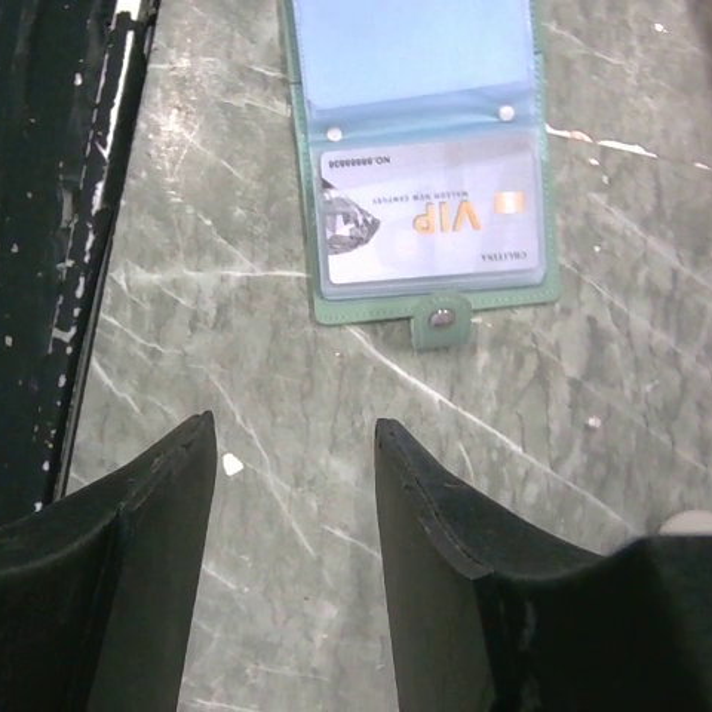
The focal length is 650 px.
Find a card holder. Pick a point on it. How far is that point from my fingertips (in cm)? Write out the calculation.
Where the fingertips would meet: pixel (290, 434), depth ≈ 14.9 cm
Card holder: pixel (416, 70), depth ≈ 25.9 cm
Ahead = object depth − fingertip depth = 25.9 − 14.9 = 11.0 cm
Right of the fingertips ≈ 4.6 cm
Down from the fingertips ≈ -13.2 cm
Distance = √(ahead² + right² + down²) = √(11.0² + 4.6² + (-13.2)²) = 17.8 cm
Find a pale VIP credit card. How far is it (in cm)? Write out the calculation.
Location: (427, 203)
Edge pixels: (321, 217), (538, 200)
Span in pixels = √((538 − 321)² + (217 − 200)²) = 218 px
Physical span ≈ 8.8 cm
Depth = focal length × physical span ÷ span in pixels = 650 × 8.8 ÷ 218 = 26.2 cm
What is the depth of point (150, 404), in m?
0.29
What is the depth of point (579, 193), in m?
0.27
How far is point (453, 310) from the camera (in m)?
0.27
